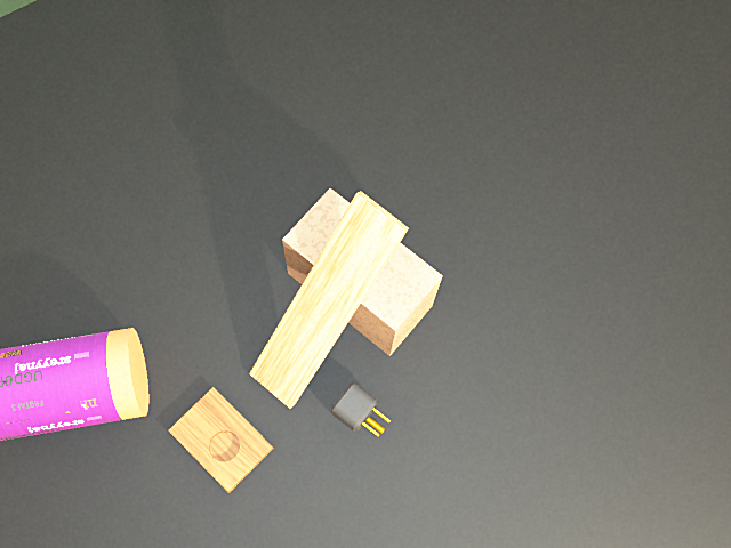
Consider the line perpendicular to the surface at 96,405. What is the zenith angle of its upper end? 50 deg.
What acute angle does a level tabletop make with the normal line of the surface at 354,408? 90 deg.
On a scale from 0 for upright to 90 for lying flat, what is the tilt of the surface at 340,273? 44 deg.
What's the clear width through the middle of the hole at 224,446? 2.2 cm.
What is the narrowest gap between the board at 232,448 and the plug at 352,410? 4.9 cm.
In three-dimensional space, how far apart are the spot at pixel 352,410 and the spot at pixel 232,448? 9.3 cm.
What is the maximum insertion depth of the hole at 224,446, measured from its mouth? 0.6 cm.
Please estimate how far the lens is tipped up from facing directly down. 18 deg.
